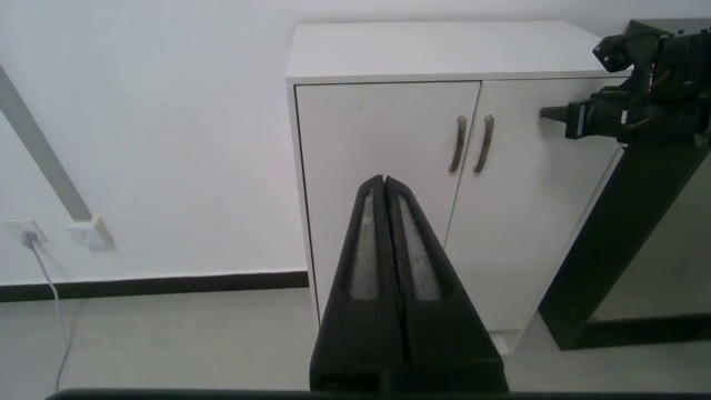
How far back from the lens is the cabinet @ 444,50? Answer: about 48.5 cm
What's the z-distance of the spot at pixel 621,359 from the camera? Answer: about 91.2 cm
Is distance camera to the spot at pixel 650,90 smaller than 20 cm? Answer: no
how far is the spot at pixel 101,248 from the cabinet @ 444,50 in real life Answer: about 89.5 cm
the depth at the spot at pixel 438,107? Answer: about 44.9 cm
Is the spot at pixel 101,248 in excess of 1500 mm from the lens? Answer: no
